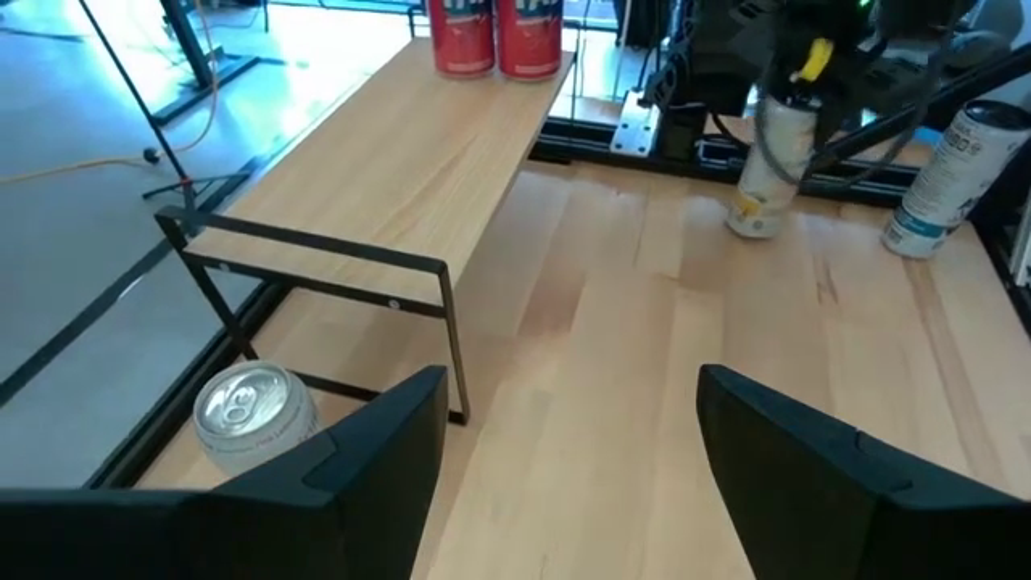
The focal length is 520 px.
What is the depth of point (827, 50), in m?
0.41
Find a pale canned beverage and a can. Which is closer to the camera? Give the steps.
Pale canned beverage: at (764, 195), depth ≈ 55.1 cm
Can: at (989, 129), depth ≈ 45.7 cm
Depths: 45.7 < 55.1
Closer: can
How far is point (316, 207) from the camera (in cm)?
39.5
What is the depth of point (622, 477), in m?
0.40
